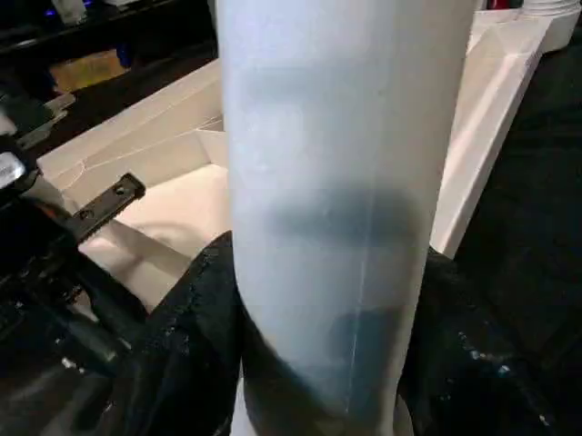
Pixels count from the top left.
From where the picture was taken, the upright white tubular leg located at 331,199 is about 0.06 m away.
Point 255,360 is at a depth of 0.08 m.
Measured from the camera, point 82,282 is 0.20 m away.
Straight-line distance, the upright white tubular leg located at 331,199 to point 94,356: 0.18 m.
